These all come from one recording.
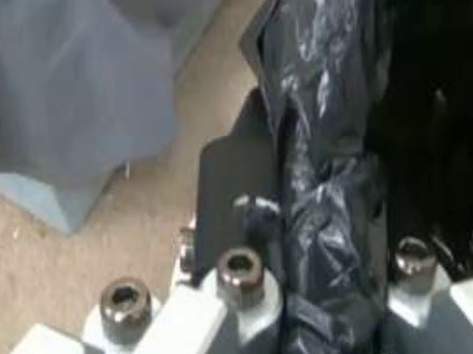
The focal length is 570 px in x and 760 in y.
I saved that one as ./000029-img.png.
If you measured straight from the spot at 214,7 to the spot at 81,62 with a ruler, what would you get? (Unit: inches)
12.6 in
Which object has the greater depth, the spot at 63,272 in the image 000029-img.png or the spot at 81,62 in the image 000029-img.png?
The spot at 63,272 in the image 000029-img.png
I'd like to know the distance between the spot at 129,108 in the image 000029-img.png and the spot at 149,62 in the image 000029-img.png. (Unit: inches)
1.2 in
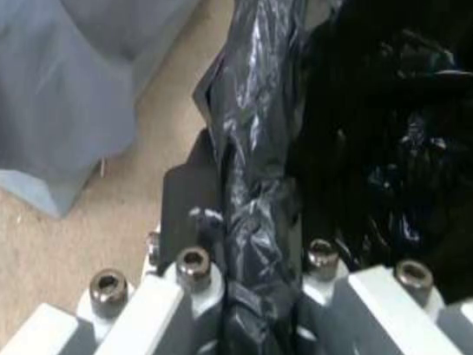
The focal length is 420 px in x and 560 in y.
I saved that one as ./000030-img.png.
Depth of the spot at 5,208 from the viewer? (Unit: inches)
21.8 in
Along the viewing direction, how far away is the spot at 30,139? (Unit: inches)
15.5 in
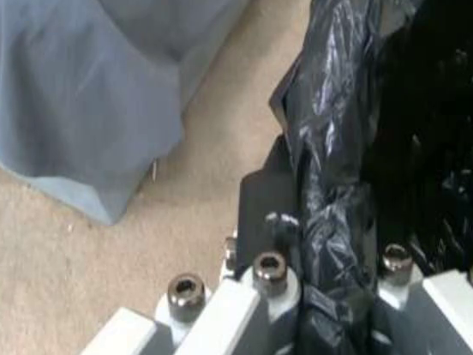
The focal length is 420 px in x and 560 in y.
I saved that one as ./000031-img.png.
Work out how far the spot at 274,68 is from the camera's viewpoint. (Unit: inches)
26.1 in
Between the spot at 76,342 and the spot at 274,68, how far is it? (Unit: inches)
15.9 in
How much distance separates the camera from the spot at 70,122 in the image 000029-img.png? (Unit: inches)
16.5 in
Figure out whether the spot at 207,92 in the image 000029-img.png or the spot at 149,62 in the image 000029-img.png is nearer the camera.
The spot at 149,62 in the image 000029-img.png
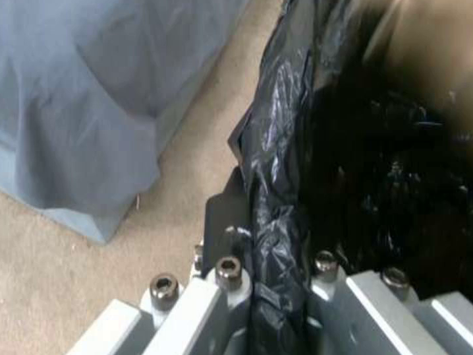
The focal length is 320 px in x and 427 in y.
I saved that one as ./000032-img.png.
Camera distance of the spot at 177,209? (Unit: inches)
22.5 in
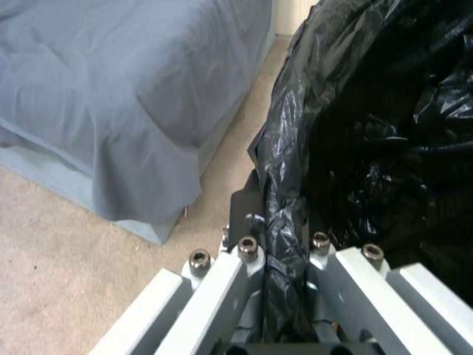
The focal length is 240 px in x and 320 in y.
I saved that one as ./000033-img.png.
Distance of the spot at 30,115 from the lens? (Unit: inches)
14.8 in
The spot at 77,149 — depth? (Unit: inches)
14.2 in
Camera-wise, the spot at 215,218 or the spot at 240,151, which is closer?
The spot at 215,218
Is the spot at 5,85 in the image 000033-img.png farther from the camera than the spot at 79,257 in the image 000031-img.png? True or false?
False
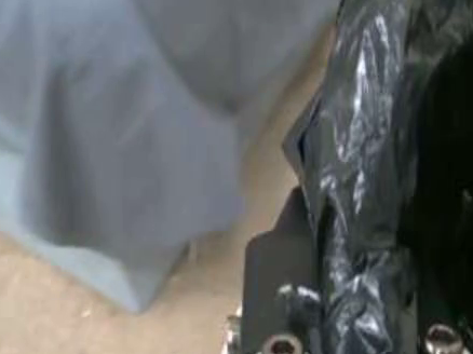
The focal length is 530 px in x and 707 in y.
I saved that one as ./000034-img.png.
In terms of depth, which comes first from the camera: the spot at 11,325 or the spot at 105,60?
The spot at 105,60
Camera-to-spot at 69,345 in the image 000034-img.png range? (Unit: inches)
21.9 in
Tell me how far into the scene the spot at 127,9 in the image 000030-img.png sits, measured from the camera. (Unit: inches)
17.8 in
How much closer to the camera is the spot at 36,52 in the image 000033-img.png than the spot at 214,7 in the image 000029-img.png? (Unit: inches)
10.7 in
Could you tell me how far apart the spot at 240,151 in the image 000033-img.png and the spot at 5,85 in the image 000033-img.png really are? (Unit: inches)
18.8 in
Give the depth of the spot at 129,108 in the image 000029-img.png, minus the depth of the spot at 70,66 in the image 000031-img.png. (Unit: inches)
2.4 in
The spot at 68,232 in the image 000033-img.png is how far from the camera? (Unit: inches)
23.9 in
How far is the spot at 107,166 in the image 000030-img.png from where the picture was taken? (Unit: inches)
23.2 in
